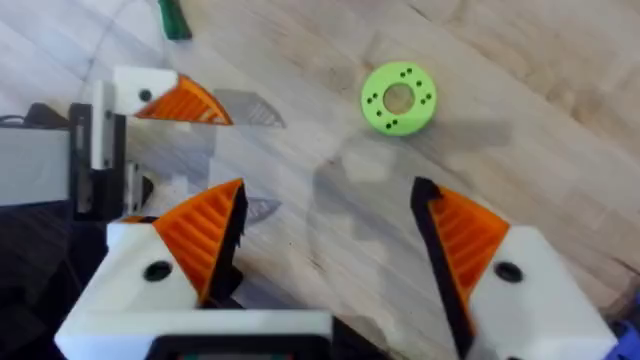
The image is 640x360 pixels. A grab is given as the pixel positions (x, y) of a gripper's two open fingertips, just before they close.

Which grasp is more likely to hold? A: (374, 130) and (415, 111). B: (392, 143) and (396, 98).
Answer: B

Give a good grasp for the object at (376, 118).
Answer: [[395, 99], [428, 130]]

